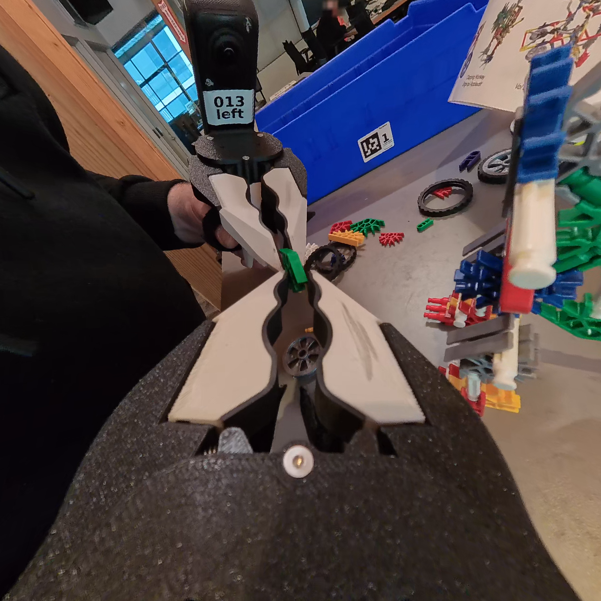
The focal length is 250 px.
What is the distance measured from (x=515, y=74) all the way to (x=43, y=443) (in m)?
0.33

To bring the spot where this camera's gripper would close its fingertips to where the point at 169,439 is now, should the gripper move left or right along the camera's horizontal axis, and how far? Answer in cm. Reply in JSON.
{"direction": "left", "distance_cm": 3.1}

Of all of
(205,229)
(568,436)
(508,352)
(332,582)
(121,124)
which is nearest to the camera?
(332,582)

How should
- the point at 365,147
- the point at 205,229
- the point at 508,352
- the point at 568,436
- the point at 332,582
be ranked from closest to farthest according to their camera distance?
the point at 332,582 → the point at 508,352 → the point at 568,436 → the point at 205,229 → the point at 365,147

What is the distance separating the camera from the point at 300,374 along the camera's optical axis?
7.61 inches

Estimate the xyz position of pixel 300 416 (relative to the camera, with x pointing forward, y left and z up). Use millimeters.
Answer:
(180, 0, -83)

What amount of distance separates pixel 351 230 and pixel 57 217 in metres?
0.25

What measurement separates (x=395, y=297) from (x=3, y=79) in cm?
34.9

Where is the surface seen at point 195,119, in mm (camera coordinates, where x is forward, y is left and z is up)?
(4711, 1956, 3389)

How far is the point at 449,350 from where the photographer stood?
0.11 m

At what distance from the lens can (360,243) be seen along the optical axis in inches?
10.02

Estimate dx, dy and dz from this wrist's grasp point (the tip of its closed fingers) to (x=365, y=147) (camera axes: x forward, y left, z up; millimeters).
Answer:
(163, -80, 177)

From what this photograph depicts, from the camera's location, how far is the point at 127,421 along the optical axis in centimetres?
6.2

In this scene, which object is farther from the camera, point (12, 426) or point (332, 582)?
point (12, 426)

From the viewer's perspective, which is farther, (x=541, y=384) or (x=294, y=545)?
(x=541, y=384)

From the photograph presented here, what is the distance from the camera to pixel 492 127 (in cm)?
27.4

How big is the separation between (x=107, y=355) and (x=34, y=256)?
77 millimetres

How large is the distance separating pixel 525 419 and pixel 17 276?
0.945 ft

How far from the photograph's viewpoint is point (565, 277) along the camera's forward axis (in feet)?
0.28

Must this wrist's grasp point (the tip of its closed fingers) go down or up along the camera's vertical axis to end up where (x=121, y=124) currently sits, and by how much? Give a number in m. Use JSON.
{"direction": "up", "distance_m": 0.397}

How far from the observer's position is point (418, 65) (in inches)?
10.19

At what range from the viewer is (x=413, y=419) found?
2.50 inches

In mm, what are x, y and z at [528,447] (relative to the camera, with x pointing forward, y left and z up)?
(118, -107, -69)

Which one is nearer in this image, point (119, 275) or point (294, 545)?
point (294, 545)

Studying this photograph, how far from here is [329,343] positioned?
0.09 m

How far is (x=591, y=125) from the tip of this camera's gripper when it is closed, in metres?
0.12

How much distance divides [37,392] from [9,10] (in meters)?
0.72
